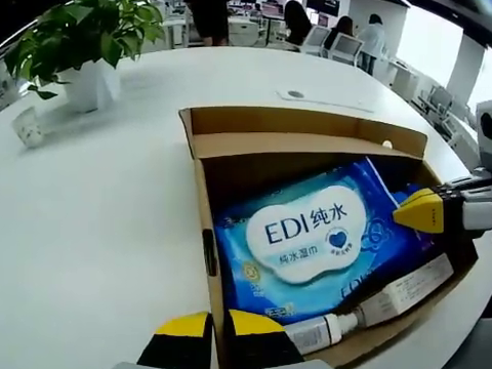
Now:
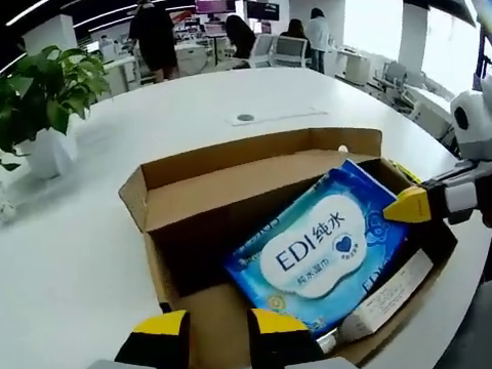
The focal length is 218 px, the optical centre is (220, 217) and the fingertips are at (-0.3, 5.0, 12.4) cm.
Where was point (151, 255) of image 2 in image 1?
[200, 179]
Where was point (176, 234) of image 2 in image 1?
[215, 169]
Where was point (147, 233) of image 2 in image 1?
[198, 159]
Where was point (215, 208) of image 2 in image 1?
[263, 153]
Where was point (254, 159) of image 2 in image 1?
[299, 131]
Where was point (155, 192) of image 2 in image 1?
[199, 136]
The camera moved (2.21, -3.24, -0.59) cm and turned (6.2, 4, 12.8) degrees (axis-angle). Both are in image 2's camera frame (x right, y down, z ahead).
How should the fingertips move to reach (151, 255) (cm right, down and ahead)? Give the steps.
Same point in image 1: (200, 179)
Lens distortion: small
With the camera's turn undone = (200, 179) rotated by (-6.2, -4, -12.8) degrees = (180, 210)
Parallax in y = 210 - 255 = -45 px
Pixels from centre = 210 - 217 = -7 px
Depth = (focal length × move down - pixels from centre × move ahead) / parallax = (218 × (-3.24) - (-7) × (-0.59)) / (-45) = (-706.32 - 4.13) / (-45) = -710.45 / (-45) = 15.8 cm
Right of the camera ≈ -5.3 cm
Down from the camera ≈ 2.9 cm
Offset = (right, down, depth) - fingertips = (-5.3, 2.9, 15.8) - (-0.3, 5.0, 12.4) = (-5.0, -2.1, 3.4) cm
Between the fingers? no
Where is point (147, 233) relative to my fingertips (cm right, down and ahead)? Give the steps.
Same point in image 1: (198, 159)
Lens distortion: small
With the camera's turn undone = (198, 159) rotated by (-6.2, -4, -12.8) degrees = (174, 191)
Parallax in y = 191 - 233 = -42 px
Pixels from centre = 191 - 217 = -26 px
Depth = (focal length × move down - pixels from centre × move ahead) / parallax = (218 × (-3.24) - (-26) × (-0.59)) / (-42) = (-706.32 - 15.34) / (-42) = -721.66 / (-42) = 17.2 cm
Right of the camera ≈ -6.1 cm
Down from the camera ≈ 1.3 cm
Offset = (right, down, depth) - fingertips = (-6.1, 1.3, 17.2) - (-0.3, 5.0, 12.4) = (-5.8, -3.7, 4.8) cm
Between the fingers? no
